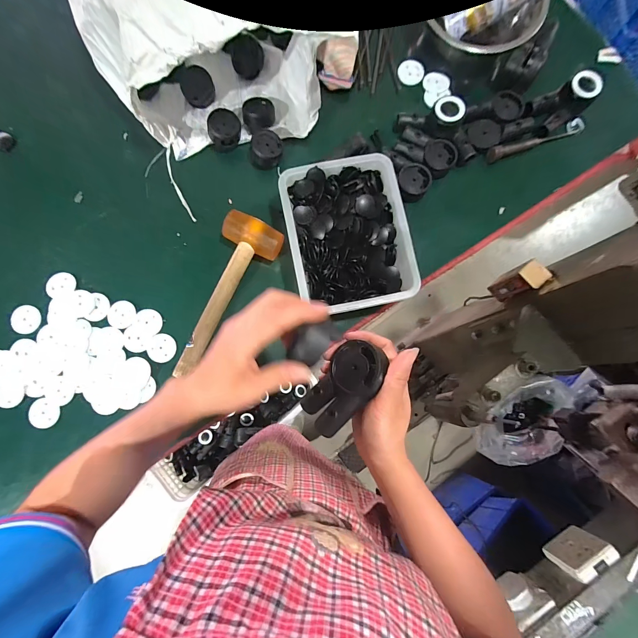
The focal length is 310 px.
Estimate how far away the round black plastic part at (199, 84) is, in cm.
54.4
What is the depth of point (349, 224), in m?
0.467
